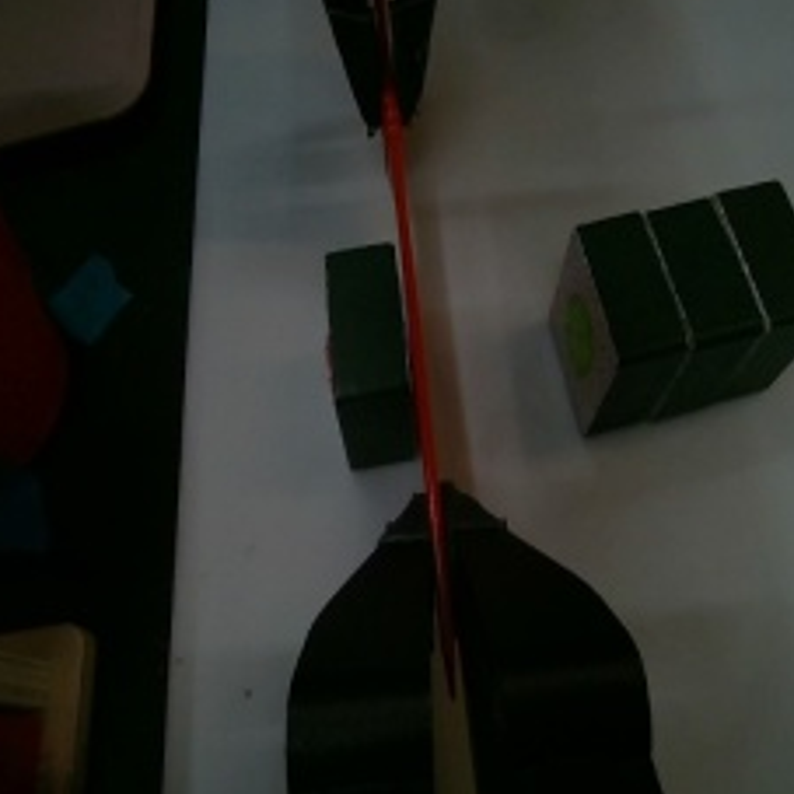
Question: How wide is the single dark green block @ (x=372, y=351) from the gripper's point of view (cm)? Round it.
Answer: 2 cm

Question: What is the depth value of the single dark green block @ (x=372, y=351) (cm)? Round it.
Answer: 15 cm

